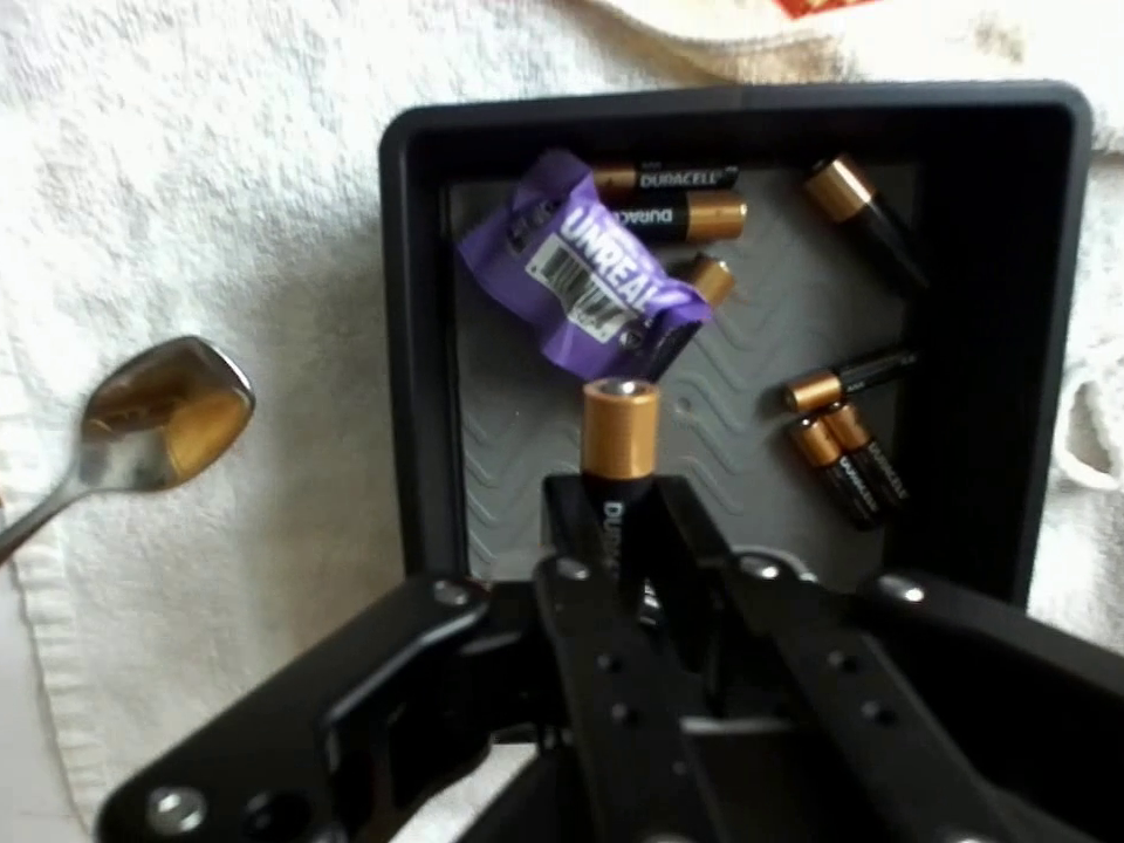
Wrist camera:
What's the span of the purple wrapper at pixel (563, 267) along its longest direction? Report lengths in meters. I'd guess 0.063m.
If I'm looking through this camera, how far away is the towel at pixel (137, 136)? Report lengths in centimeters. 24.5cm or so.
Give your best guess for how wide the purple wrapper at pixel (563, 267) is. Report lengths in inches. Probably around 1.5in.
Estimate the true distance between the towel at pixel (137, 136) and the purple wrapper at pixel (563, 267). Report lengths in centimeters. 12.7cm
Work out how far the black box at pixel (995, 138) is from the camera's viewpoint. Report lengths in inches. I'd estimate 8.8in.
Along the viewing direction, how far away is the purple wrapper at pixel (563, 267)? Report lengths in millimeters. The depth is 226mm.
